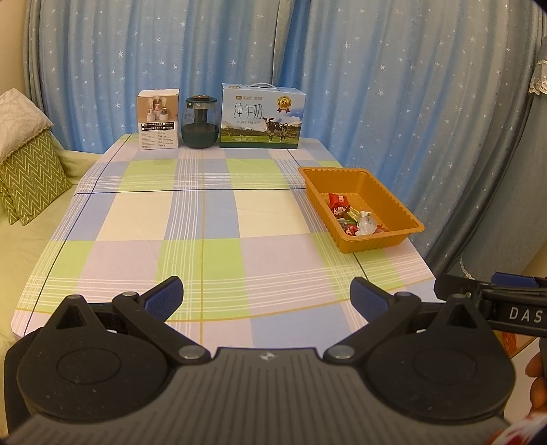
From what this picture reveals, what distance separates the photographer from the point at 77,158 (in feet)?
3.484

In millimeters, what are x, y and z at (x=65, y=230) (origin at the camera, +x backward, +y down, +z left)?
(-419, 30, 427)

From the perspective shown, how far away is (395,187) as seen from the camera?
120.0 centimetres

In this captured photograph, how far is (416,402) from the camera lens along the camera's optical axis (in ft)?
0.121

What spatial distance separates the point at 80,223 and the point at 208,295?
0.337 metres

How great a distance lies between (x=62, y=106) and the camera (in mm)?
1009

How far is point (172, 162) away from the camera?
69.3 cm

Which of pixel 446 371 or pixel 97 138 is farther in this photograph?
pixel 97 138

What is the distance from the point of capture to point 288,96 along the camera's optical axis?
759mm

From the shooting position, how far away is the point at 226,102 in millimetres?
733

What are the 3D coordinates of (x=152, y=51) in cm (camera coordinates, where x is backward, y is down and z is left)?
(-86.4, -72.1, 50.0)

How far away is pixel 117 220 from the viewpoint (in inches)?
18.66

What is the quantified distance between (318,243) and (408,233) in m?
0.186

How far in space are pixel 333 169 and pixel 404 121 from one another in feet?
2.094

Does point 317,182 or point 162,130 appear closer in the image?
point 317,182

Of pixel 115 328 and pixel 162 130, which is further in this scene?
pixel 162 130

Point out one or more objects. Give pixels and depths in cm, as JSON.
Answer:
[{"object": "curtain", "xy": [376, 85], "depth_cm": 87.5}]

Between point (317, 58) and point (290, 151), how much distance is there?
1.315 ft
